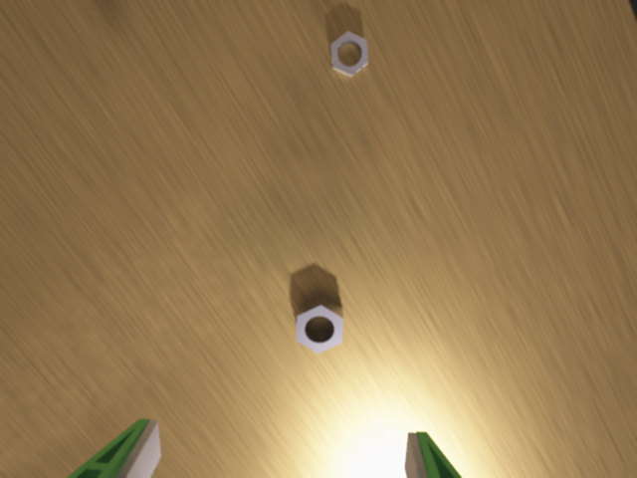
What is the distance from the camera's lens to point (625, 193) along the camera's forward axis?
0.173m

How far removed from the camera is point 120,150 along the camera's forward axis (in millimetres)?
171

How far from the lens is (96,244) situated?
0.595 ft

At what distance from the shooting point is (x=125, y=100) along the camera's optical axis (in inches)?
6.51

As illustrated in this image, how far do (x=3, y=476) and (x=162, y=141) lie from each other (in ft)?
0.618

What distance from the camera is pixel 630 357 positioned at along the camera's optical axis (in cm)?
19.2

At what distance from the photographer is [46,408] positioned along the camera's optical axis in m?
0.203

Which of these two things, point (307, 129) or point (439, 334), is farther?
point (439, 334)

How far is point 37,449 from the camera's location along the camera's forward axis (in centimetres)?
21.0

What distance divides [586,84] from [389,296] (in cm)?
11.1

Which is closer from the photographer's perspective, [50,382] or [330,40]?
[330,40]

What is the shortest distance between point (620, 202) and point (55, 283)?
0.238 m

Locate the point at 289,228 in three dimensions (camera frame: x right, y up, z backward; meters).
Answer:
(-0.012, 0.004, -0.178)

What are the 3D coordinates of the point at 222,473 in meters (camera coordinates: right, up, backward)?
(-0.047, -0.115, -0.212)

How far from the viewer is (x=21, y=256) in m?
0.183

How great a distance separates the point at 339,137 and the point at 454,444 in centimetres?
15.3

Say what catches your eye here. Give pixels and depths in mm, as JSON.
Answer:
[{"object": "nut", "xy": [316, 337], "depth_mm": 185}]

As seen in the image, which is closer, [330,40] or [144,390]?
[330,40]
